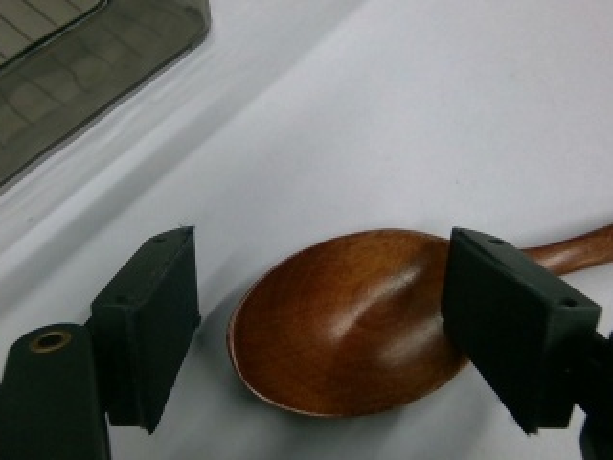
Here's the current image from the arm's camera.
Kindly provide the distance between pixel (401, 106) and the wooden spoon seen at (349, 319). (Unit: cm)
about 8.1cm
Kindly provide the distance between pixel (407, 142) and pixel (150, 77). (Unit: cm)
about 8.8cm
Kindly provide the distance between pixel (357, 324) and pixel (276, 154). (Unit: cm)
about 6.2cm
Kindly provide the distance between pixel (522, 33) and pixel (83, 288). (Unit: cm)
about 17.4cm
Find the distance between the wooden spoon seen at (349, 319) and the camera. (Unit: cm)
about 9.2cm
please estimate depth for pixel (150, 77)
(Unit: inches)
about 5.4in
